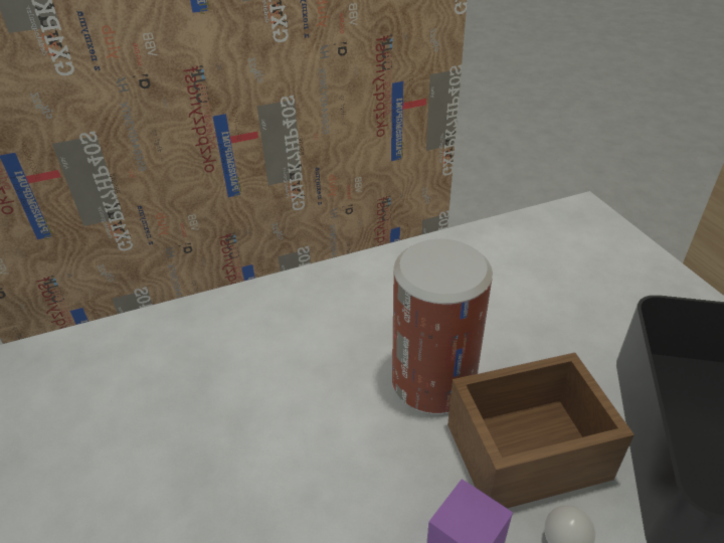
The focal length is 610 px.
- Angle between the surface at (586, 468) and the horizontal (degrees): 90
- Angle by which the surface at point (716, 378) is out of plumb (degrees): 90
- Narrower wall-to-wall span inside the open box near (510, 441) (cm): 6
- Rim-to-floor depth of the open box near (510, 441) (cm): 5
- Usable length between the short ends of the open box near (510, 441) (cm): 8
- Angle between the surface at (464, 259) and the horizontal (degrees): 0
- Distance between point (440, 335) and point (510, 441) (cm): 10
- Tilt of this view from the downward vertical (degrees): 50
